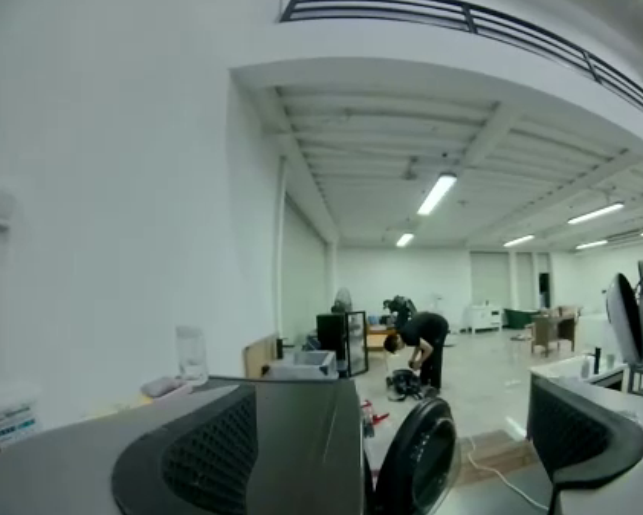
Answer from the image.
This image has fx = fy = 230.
Query: How far from the surface at (549, 139) is the surface at (225, 283) (feet)? Roughly is fine. Return JSON.
Result: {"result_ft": 10}
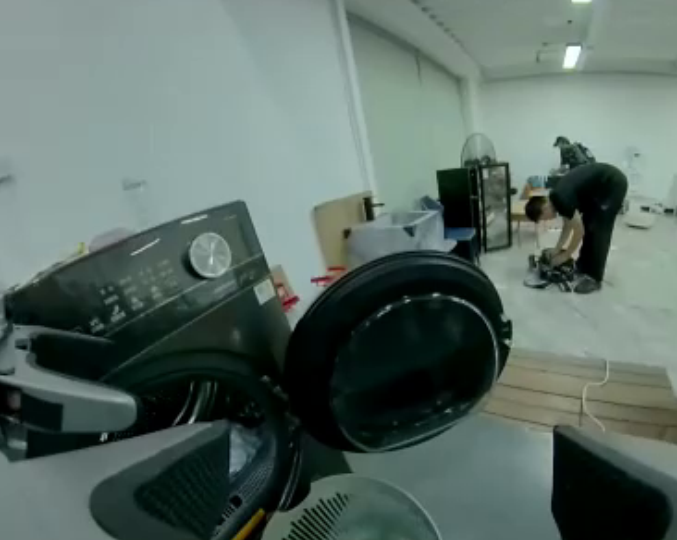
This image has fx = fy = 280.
Query: How far from the surface at (563, 331) is the surface at (437, 233) (feet)? Roughly is fine. Return JSON.
Result: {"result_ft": 4}
